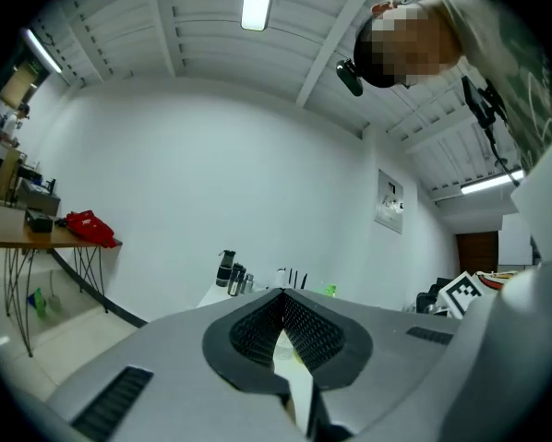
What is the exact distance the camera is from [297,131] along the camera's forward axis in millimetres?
1296

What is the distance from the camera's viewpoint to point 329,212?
4.088 ft

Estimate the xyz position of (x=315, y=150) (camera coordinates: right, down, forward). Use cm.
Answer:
(39.6, -72.0, 130.6)

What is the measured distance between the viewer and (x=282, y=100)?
4.314 ft

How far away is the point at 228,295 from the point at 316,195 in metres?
1.071

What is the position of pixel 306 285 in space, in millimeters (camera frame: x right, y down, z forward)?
(257, 561, 1122)

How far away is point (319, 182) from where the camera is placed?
4.158 ft

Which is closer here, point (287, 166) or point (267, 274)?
point (267, 274)

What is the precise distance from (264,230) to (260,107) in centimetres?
129.6

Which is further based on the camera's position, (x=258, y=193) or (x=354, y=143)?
(x=354, y=143)

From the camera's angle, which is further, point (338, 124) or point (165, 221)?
point (338, 124)

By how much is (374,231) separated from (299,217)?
709mm

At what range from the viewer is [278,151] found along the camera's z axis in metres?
1.224

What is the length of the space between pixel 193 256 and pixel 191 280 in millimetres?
199

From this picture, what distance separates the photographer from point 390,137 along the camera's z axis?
138.1 cm

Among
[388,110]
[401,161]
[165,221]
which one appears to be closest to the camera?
[165,221]

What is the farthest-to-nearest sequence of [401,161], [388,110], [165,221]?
1. [401,161]
2. [388,110]
3. [165,221]

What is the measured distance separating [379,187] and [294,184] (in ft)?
2.901

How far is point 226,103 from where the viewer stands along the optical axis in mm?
1178

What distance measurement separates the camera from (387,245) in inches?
44.25

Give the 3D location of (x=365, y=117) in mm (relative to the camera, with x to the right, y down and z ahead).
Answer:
(1131, -1341, 1355)

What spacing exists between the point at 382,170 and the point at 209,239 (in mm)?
1828

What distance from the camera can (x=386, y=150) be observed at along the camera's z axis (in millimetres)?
1304
